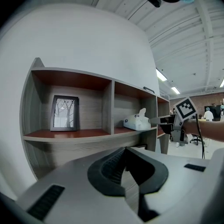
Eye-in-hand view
With the spot at (x=65, y=132) as zero, what's the depth of the spot at (x=160, y=143) in millimetres?

roughly 268mm

please estimate depth for the spot at (x=139, y=74)
Measure in millimetres.

roughly 493mm

Is the pack at (x=137, y=122) at less than 130mm from the camera?

no

What is the Euclidean distance between the pack at (x=137, y=122) and the spot at (x=65, y=132) in millimetres?

roughly 301mm

